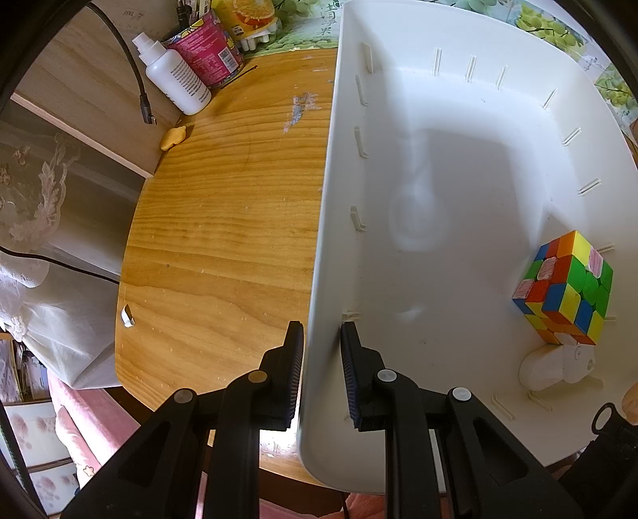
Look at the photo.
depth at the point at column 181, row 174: 20.0cm
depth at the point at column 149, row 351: 17.8cm
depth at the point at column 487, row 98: 15.7cm
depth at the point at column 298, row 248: 16.4cm
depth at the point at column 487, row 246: 13.8cm
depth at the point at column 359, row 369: 8.4cm
